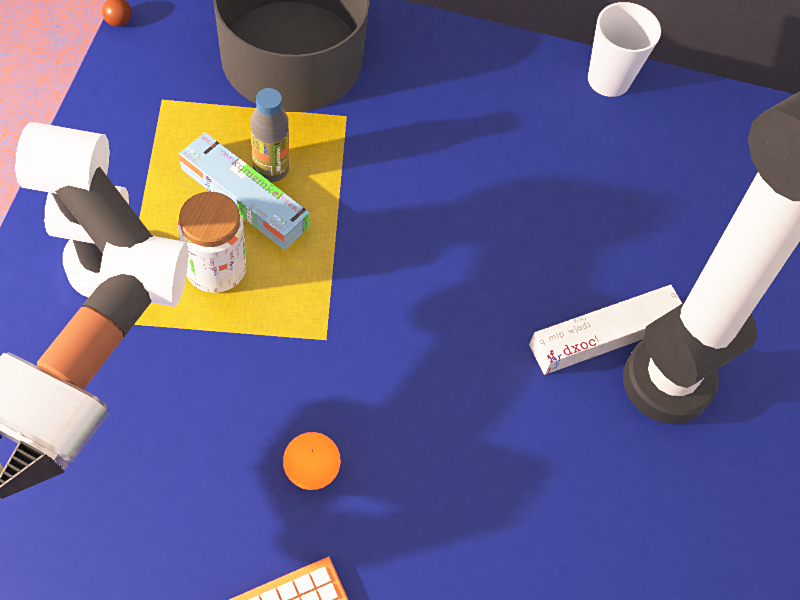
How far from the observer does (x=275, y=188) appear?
1.402 m

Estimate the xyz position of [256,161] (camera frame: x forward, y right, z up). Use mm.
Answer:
(1419, -181, 175)

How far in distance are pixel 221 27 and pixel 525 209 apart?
45.2 centimetres

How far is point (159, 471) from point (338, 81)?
56.3cm

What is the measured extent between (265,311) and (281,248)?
0.297 feet

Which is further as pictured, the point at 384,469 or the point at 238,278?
the point at 238,278

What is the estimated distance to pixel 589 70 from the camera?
1558 millimetres

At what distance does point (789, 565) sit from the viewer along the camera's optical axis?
126.1 centimetres

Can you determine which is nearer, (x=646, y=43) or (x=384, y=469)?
(x=384, y=469)

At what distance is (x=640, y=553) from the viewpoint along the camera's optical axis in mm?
1254

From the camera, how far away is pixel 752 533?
1.276 m

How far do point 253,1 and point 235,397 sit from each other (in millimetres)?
588

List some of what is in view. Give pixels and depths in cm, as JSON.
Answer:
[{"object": "jar", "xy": [213, 241], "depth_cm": 126.2}, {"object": "ball", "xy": [116, 12], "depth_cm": 151.6}]

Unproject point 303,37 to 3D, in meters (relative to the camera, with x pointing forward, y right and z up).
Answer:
(1.560, -0.134, 0.364)

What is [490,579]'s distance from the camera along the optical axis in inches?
48.29

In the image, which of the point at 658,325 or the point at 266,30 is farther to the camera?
the point at 266,30

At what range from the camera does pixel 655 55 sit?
1790mm

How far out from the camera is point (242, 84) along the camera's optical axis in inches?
58.52
